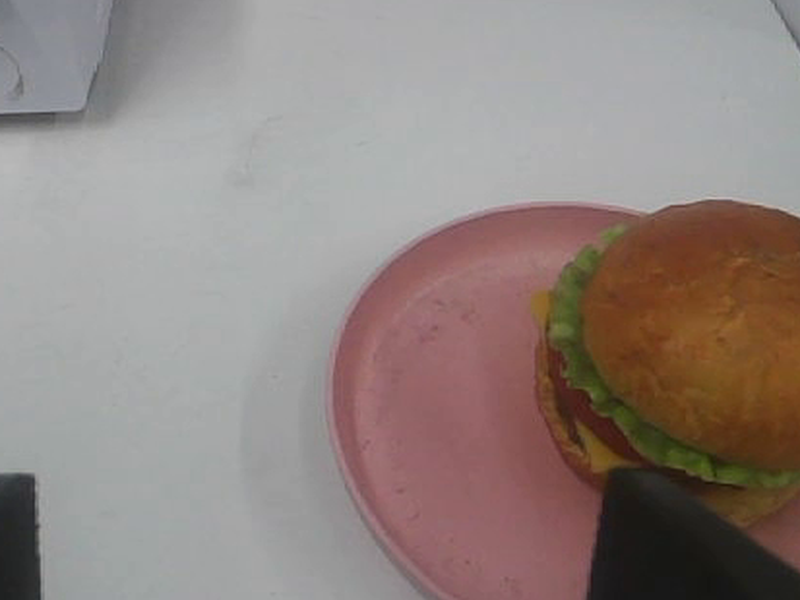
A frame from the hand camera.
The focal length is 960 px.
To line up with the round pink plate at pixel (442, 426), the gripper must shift right.
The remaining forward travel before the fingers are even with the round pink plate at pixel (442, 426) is 244 millimeters.
